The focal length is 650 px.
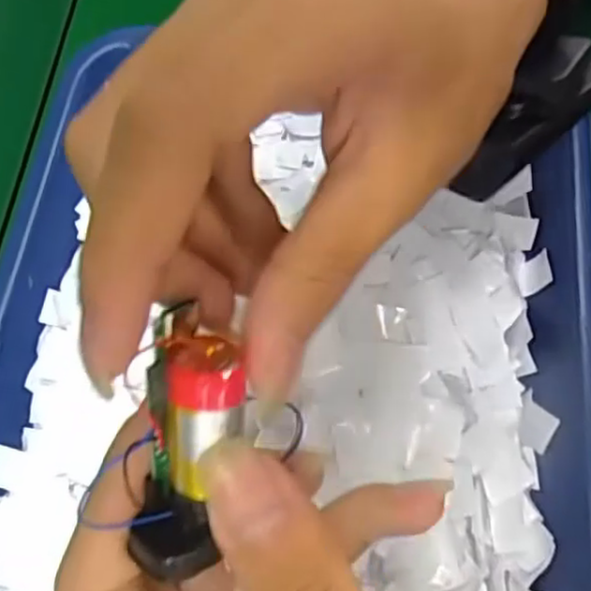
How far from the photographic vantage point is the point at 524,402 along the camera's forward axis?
280mm

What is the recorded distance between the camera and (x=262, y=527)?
0.430ft

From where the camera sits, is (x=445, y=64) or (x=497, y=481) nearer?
(x=445, y=64)

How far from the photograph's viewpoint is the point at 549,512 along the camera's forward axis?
0.865ft

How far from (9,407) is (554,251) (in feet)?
0.78

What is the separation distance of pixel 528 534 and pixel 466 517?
0.072 feet

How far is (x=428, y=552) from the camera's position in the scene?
0.855 ft

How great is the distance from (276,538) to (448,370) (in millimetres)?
161

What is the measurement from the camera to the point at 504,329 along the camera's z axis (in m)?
0.29

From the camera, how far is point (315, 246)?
14.3cm

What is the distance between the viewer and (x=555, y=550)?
0.26m

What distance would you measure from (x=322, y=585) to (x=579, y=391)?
0.18 metres

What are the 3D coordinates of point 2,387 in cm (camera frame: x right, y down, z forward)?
(-12.4, 3.7, 27.7)

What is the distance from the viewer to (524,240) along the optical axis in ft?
0.97

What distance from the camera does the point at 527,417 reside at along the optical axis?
275mm

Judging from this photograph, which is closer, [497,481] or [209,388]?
[209,388]

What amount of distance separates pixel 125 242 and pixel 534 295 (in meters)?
0.22

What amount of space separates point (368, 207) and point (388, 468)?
148mm

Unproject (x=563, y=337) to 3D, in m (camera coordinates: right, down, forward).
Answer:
(0.108, 0.015, 0.281)

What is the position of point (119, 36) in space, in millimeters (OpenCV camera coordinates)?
(-91, -133, 313)

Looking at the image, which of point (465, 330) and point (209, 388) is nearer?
point (209, 388)
